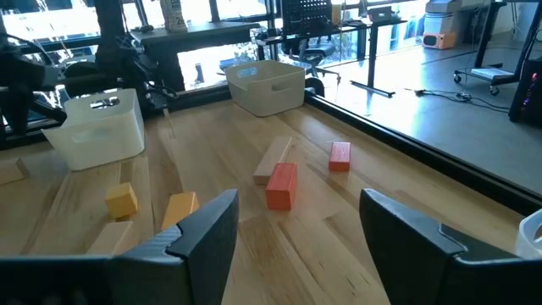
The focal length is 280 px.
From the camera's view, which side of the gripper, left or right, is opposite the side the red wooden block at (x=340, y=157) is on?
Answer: Left.
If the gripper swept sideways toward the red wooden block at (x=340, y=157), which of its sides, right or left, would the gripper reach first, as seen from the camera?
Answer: Left.
